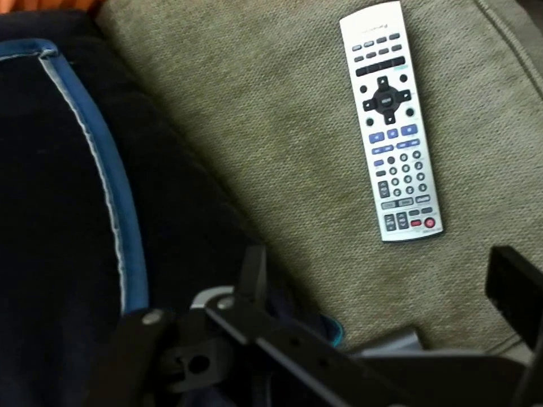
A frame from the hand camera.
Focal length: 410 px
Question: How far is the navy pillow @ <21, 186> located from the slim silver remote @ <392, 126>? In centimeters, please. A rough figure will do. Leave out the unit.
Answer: 26

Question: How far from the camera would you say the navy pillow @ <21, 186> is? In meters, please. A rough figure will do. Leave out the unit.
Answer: 0.26

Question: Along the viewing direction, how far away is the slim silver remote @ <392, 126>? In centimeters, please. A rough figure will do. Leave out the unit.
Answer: 33

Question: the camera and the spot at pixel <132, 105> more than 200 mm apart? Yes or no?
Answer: yes

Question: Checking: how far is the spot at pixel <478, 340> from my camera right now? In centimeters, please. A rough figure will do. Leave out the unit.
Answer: 33

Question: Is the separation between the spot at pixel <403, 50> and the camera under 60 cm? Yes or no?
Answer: yes

